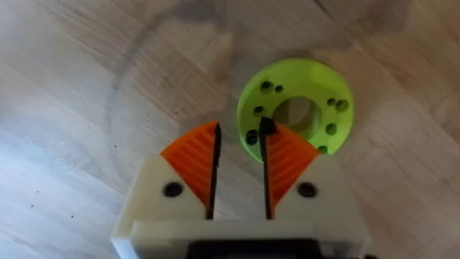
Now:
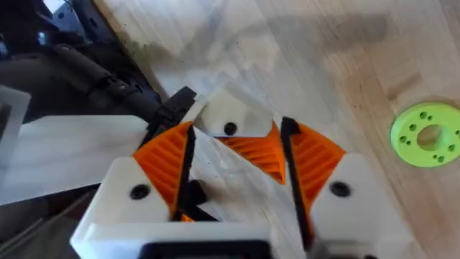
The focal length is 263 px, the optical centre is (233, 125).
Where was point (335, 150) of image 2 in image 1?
on the gripper
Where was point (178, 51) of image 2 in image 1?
out of view
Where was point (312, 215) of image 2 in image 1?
on the gripper
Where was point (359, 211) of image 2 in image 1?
on the gripper
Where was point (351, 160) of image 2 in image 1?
on the gripper
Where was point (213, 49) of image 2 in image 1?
out of view
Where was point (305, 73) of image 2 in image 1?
[75, 89]
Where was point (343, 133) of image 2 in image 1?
hidden
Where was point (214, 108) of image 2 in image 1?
out of view
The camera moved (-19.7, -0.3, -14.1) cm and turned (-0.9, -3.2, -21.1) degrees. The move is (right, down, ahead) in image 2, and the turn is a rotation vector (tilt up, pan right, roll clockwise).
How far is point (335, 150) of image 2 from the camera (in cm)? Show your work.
Same point in image 1: it moves with the camera, so can't triangulate
Estimated depth: about 13.3 cm
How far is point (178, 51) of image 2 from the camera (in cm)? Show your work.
Same point in image 1: out of view, so can't triangulate
Estimated depth: about 38.4 cm
